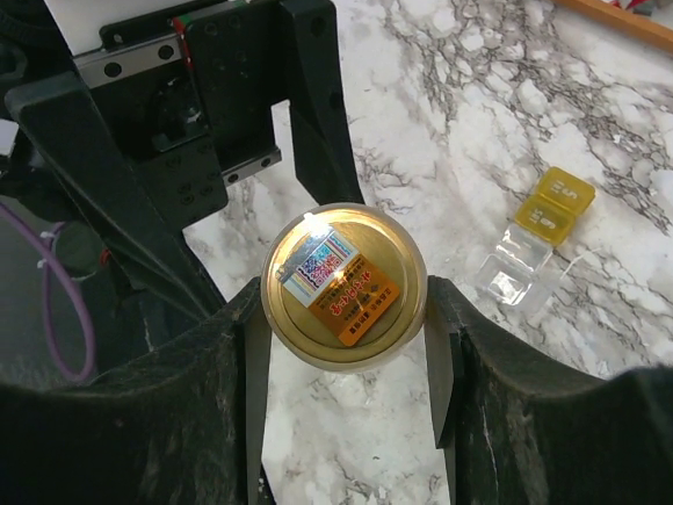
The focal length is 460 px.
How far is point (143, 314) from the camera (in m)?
0.45
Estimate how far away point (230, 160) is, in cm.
22.9
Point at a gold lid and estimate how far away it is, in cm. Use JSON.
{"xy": [380, 238], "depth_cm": 11.7}
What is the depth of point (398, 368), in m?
0.37
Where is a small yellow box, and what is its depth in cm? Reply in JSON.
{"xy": [565, 190], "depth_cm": 36.0}
